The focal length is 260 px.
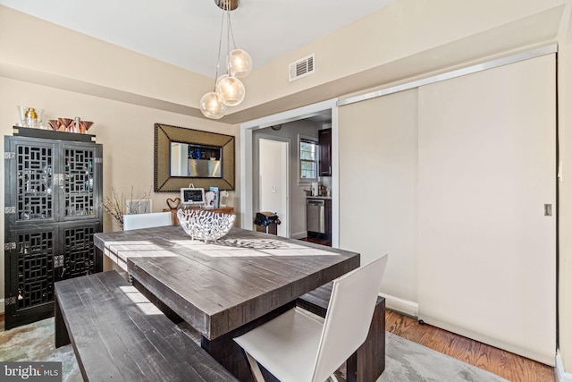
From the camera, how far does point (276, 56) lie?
2994 millimetres

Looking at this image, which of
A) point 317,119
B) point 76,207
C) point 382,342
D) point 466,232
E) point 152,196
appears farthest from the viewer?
point 317,119

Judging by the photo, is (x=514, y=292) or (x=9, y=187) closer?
(x=514, y=292)

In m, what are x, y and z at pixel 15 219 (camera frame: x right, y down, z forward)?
(-2.32, 0.25, 2.23)

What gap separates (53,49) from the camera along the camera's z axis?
2.35 meters

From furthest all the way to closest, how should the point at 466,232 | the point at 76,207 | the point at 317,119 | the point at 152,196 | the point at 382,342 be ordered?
the point at 317,119
the point at 152,196
the point at 76,207
the point at 466,232
the point at 382,342

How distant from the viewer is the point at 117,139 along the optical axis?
309 cm

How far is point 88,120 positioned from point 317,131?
13.9 feet

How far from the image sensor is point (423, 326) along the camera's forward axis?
2.24 m

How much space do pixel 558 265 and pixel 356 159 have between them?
172cm

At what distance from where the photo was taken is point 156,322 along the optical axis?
133cm

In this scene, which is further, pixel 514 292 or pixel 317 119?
pixel 317 119

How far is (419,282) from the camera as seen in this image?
2314mm

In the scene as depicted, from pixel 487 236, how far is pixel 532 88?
42.5 inches

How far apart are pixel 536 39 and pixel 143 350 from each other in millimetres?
2960

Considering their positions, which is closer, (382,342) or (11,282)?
(382,342)

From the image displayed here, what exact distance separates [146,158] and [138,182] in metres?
0.32

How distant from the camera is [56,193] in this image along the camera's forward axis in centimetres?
242

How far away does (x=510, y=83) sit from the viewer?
1.86 m

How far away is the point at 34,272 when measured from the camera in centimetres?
233

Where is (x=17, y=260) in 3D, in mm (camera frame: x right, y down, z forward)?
(-2320, 602, 2248)

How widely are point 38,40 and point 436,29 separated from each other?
3.28 m

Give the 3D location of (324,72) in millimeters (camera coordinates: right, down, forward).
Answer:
(383, -1171, 2564)
